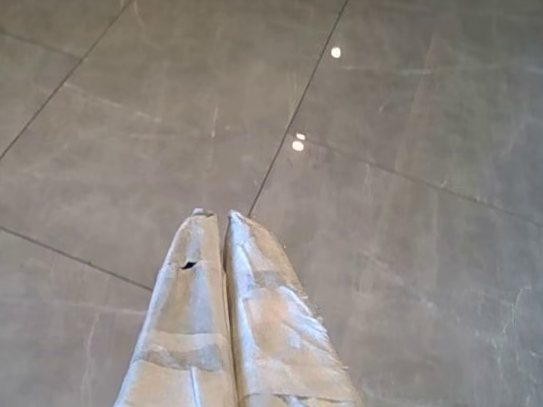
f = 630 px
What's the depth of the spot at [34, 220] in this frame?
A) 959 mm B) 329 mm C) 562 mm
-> A)
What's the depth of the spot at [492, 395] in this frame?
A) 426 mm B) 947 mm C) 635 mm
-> B)
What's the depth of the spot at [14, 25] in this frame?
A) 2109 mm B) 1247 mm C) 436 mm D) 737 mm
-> B)
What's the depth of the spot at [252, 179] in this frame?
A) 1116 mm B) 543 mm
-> A)
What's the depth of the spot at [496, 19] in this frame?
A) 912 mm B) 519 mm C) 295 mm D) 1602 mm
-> D)
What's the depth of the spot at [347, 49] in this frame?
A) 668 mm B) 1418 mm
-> B)
